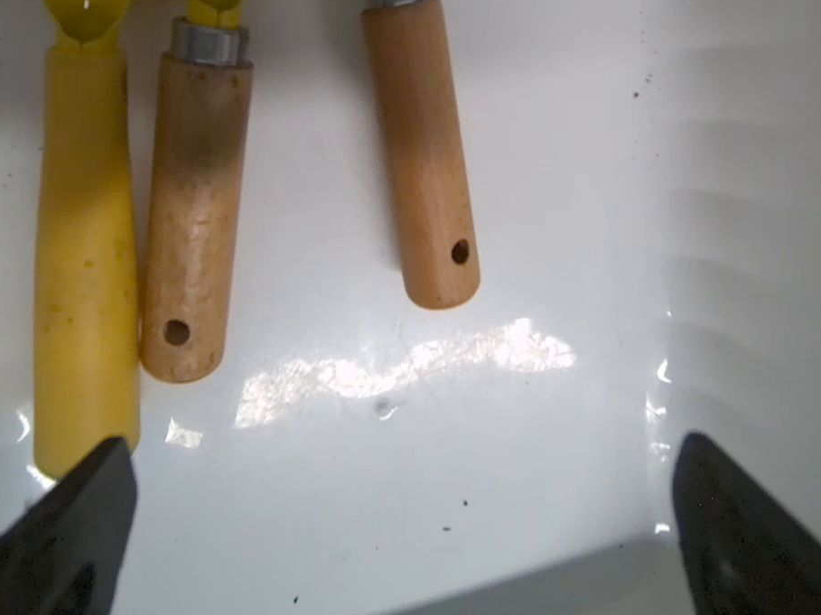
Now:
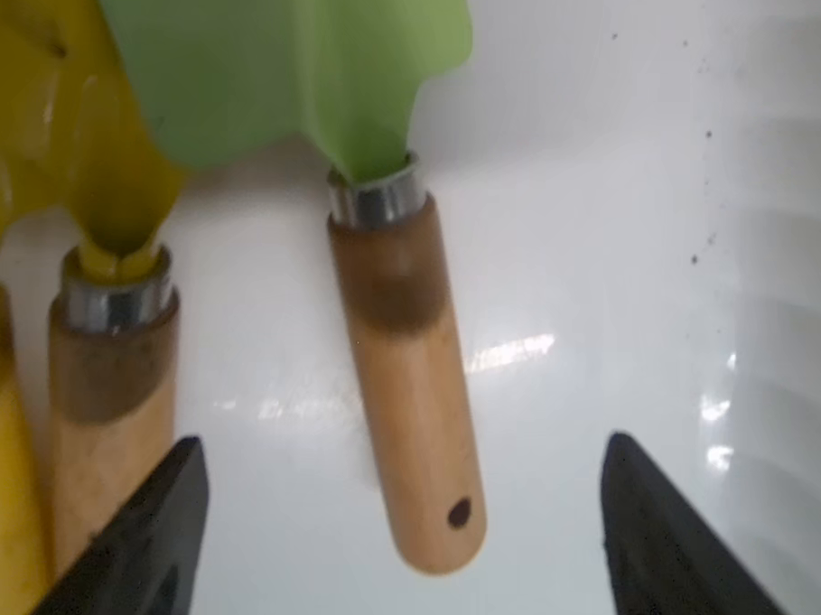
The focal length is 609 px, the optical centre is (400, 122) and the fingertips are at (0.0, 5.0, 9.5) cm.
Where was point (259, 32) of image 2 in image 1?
out of view
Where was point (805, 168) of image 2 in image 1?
[710, 10]
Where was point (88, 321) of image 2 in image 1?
[193, 54]
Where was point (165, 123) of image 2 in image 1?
out of view
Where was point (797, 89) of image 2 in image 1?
out of view
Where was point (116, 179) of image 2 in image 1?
out of view
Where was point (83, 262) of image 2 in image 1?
[190, 17]
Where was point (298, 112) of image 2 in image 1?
out of view
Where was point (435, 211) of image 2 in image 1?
[440, 4]
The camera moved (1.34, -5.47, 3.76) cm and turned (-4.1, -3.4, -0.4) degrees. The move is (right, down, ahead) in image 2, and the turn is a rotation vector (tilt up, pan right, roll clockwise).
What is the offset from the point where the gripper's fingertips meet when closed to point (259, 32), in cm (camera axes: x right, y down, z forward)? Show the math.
Match in image 1: out of view, so can't triangulate
Depth ~ 10.1 cm
Right of the camera = (x - centre x) * depth / focal length = (259 - 400) * 10.1 / 609 = -2.3 cm
Down from the camera = (y - centre y) * depth / focal length = (32 - 122) * 10.1 / 609 = -1.5 cm
Offset = (right, down, depth) - fingertips = (-2.3, -1.5, 10.1) - (0.0, 5.0, 9.5) = (-2.3, -6.5, 0.6) cm
Is that point where the fingertips would close? no
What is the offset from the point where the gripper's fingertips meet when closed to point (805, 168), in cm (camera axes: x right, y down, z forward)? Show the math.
Match in image 1: (710, 10)
Lens distortion: small
With the camera's turn undone = (710, 10) rotated by (4.1, 3.4, 0.4) degrees = (764, -38)
Disparity in y = -38 - 168 = -206 px
Pixels from centre = -38 - 122 = -160 px
Depth = (focal length * move down - pixels from centre * move ahead) / disparity = (609 * (-5.47) - (-160) * 3.76) / (-206) = (-3331.23 - (-601.6)) / (-206) = -2729.63 / (-206) = 13.3 cm
Right of the camera = (x - centre x) * depth / focal length = (805 - 400) * 13.3 / 609 = 8.8 cm
Down from the camera = (y - centre y) * depth / focal length = (168 - 122) * 13.3 / 609 = 1.0 cm
Offset = (right, down, depth) - fingertips = (8.8, 1.0, 13.3) - (0.0, 5.0, 9.5) = (8.8, -4.0, 3.8) cm
Is that point where the fingertips would close? no
